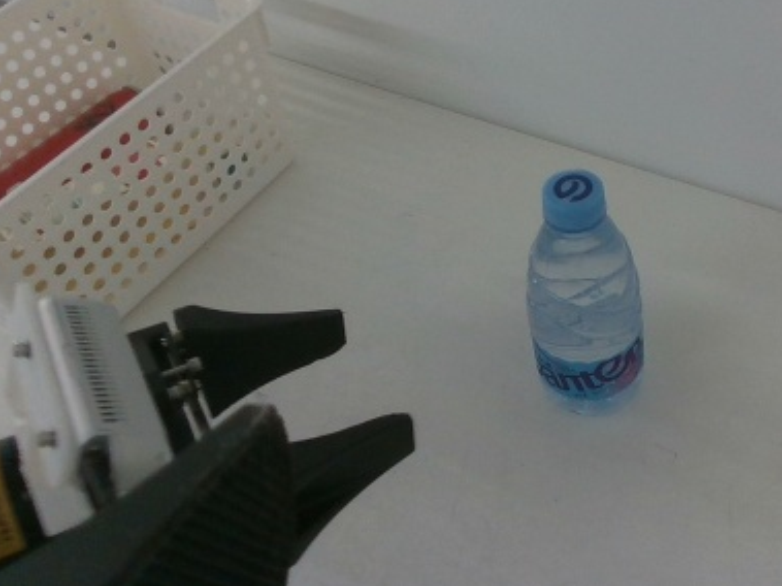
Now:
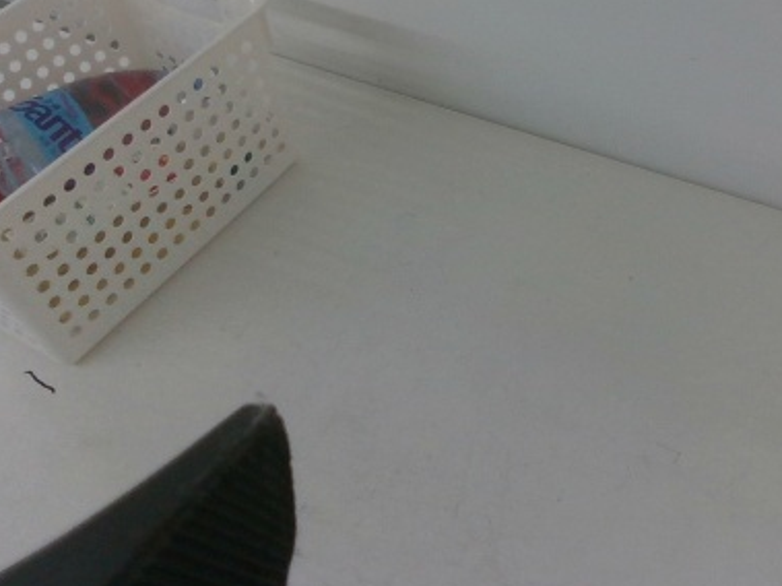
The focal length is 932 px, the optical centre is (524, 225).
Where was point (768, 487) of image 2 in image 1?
[767, 487]
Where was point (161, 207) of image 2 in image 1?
[159, 207]
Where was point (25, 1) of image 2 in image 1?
[22, 0]
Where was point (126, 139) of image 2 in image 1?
[124, 139]
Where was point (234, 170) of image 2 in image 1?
[231, 170]
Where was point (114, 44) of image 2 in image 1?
[111, 44]
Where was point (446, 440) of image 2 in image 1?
[444, 440]
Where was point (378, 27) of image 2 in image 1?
[376, 27]
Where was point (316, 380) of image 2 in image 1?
[314, 380]
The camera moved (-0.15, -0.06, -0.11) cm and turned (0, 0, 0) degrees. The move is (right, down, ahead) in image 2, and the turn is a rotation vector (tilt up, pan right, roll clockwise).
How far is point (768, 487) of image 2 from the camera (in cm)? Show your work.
Same point in image 1: (767, 487)
Lens distortion: small
Without the rotation = (767, 487) rotated by (0, 0, 0) degrees = (767, 487)
Parallax in x = 767 - 768 = -1 px, too small to triangulate
Depth ≈ 53.2 cm
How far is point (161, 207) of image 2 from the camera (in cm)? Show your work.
Same point in image 1: (159, 207)
Lens distortion: small
Without the rotation = (159, 207) rotated by (0, 0, 0) degrees = (159, 207)
Parallax in x = 159 - 161 = -2 px, too small to triangulate
Depth ≈ 62.9 cm
